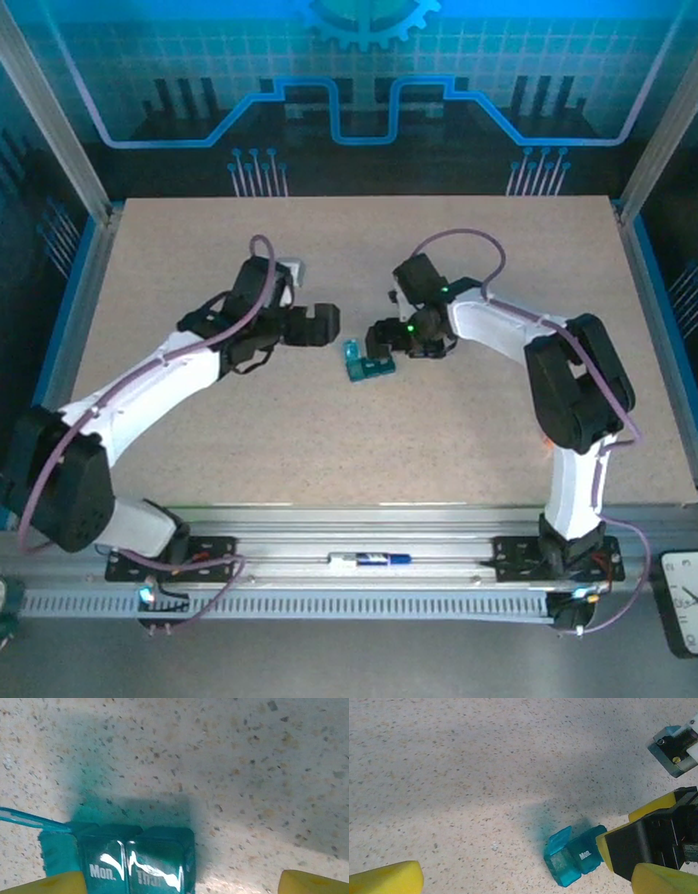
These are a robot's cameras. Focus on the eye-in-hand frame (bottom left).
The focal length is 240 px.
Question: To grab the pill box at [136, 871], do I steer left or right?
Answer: Easy: left.

